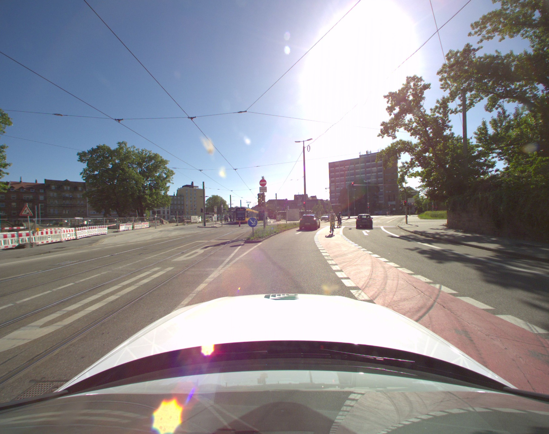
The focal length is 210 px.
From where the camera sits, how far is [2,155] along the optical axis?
19.6 m

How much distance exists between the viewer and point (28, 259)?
8.98 metres

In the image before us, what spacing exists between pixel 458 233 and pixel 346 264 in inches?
470

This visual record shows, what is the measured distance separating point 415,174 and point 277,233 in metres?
16.9

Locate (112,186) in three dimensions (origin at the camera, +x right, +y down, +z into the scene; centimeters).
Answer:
(-3773, -652, 4683)

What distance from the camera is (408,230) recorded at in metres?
17.9

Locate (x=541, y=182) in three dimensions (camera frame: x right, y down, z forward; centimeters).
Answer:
(1159, -146, 905)

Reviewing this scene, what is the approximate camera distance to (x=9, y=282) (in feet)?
17.3

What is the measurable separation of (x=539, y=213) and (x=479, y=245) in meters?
2.67

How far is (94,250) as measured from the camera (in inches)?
435

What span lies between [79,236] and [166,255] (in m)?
18.1

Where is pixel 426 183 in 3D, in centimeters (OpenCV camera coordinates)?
(1766, -384, 2455)

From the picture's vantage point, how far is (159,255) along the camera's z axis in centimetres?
835

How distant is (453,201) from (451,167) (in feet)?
10.9

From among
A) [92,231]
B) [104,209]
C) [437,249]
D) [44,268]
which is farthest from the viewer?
[104,209]

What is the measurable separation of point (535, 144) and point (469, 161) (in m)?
4.29

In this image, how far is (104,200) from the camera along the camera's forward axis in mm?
47788

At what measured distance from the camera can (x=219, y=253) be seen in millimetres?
8543

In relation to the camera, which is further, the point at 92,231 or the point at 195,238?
the point at 92,231

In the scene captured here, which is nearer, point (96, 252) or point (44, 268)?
point (44, 268)

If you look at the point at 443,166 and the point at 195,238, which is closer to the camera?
the point at 195,238

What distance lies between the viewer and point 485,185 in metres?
13.3

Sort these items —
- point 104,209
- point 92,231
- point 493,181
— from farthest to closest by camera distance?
point 104,209 > point 92,231 > point 493,181
